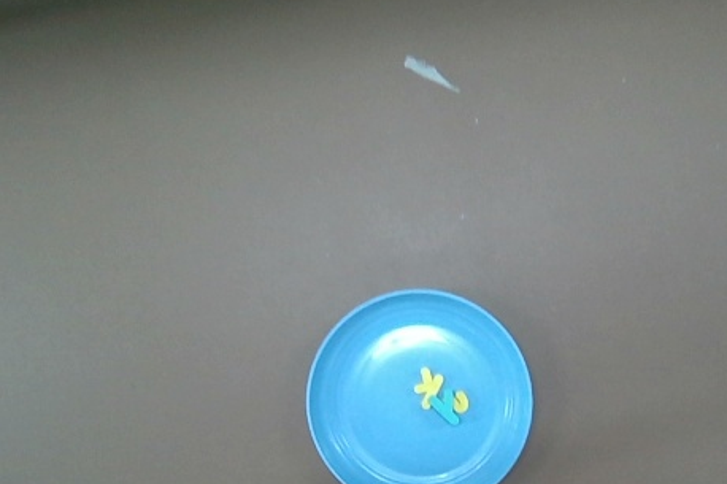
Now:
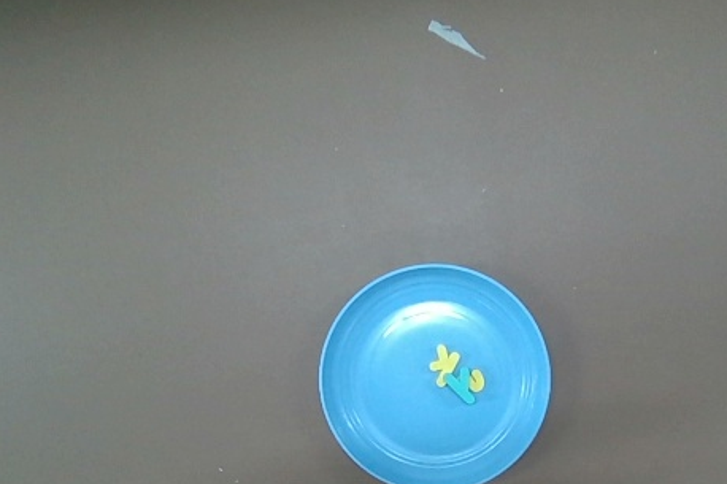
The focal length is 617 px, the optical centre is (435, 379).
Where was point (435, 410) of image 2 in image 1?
[421, 432]
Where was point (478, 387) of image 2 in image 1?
[462, 409]
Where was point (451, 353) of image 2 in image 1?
[435, 375]
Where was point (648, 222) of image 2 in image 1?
[623, 243]
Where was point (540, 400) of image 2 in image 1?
[523, 420]
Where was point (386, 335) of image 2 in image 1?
[371, 360]
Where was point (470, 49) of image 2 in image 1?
[445, 83]
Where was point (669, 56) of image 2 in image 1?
[636, 83]
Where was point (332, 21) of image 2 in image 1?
[311, 61]
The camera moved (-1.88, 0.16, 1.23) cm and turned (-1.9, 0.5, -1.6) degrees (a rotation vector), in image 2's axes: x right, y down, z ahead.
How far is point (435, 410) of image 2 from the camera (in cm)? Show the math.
Match in image 1: (421, 432)
Lens distortion: small
With the camera's turn undone = (421, 432) rotated by (1.9, -0.5, 1.6) degrees = (414, 411)
Parallax in x = 414 - 435 = -21 px
Pixels from centre = 414 - 435 = -21 px
Depth = (focal length · move right - pixels from centre · move ahead) / parallax = (617 · (-1.88) - (-21) · 1.23) / (-21) = (-1159.96 - (-25.83)) / (-21) = -1134.13 / (-21) = 54.0 cm
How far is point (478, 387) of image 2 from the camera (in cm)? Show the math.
Match in image 1: (462, 409)
Lens distortion: small
With the camera's turn undone = (462, 409) rotated by (1.9, -0.5, 1.6) degrees = (456, 389)
Parallax in x = 456 - 478 = -22 px
Pixels from centre = 456 - 435 = 21 px
Depth = (focal length · move right - pixels from centre · move ahead) / parallax = (617 · (-1.88) - 21 · 1.23) / (-22) = (-1159.96 - 25.83) / (-22) = -1185.79 / (-22) = 53.9 cm
